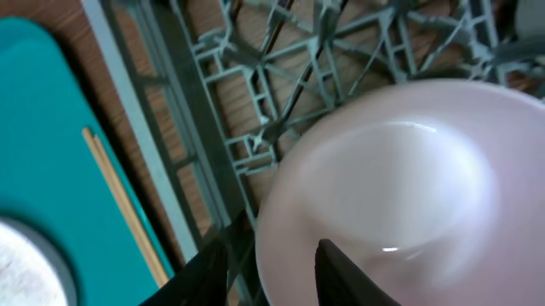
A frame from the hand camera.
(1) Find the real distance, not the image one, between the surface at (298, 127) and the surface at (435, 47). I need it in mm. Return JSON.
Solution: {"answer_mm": 110}
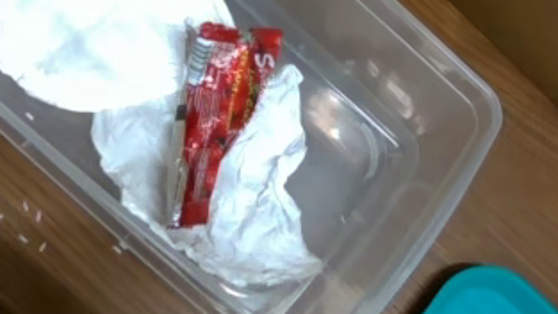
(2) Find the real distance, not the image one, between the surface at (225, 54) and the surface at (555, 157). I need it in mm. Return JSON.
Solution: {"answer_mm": 275}
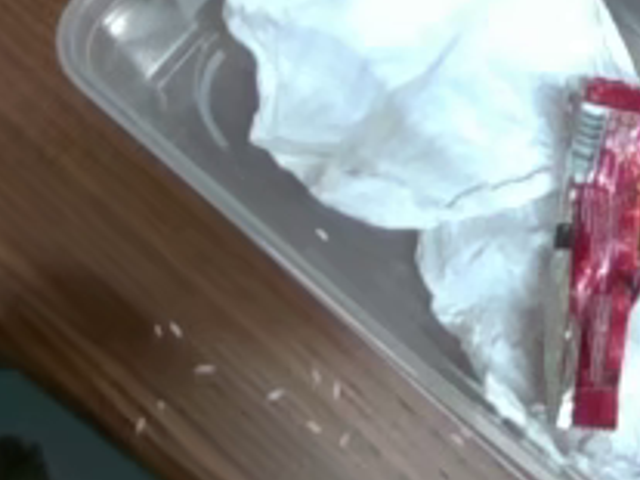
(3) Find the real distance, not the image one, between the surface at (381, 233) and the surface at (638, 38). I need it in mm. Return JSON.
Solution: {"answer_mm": 137}
